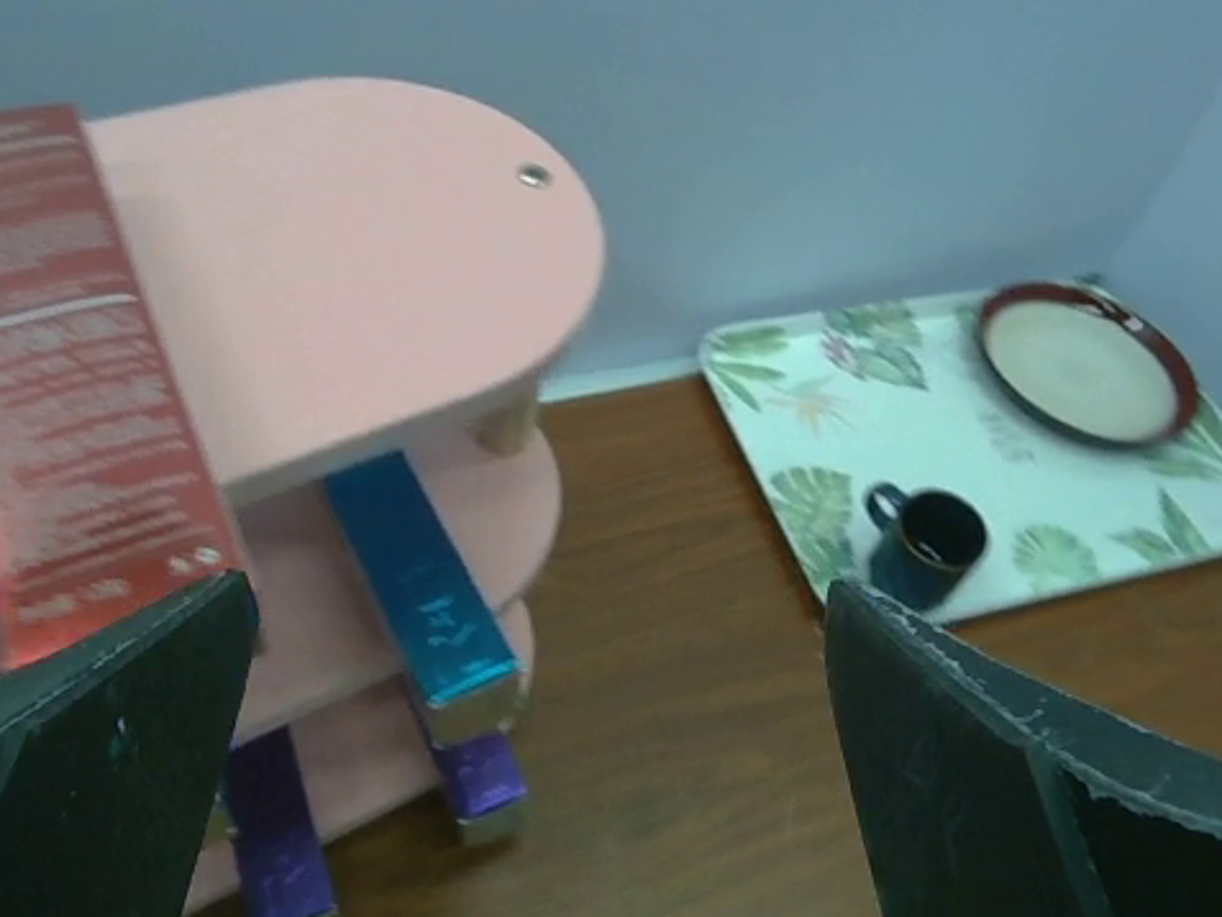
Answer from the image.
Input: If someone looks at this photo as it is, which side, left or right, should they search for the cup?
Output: right
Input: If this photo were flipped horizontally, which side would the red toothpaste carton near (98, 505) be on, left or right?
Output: right
